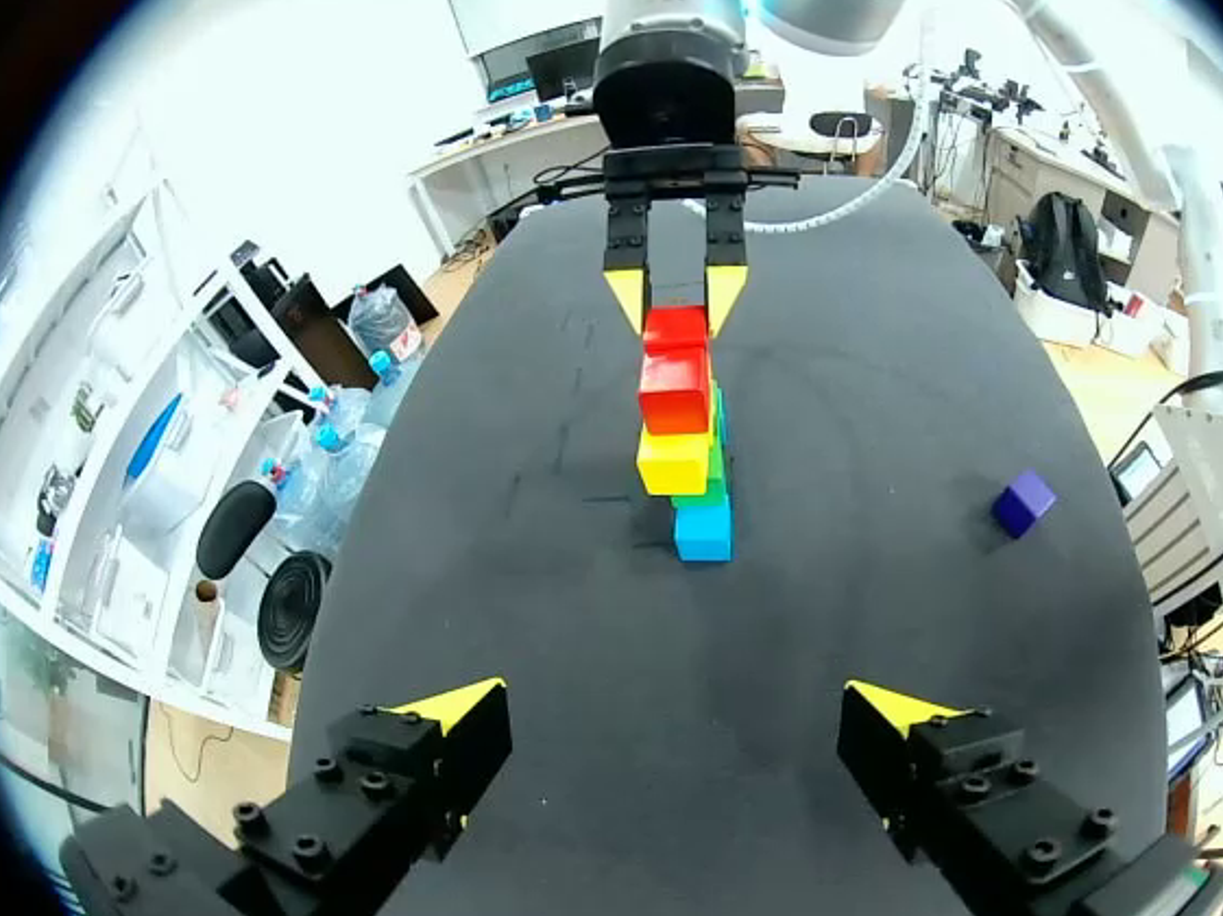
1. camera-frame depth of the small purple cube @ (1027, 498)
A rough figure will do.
Its depth is about 23 centimetres.
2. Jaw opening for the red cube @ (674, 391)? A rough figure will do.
Around 3 centimetres across.
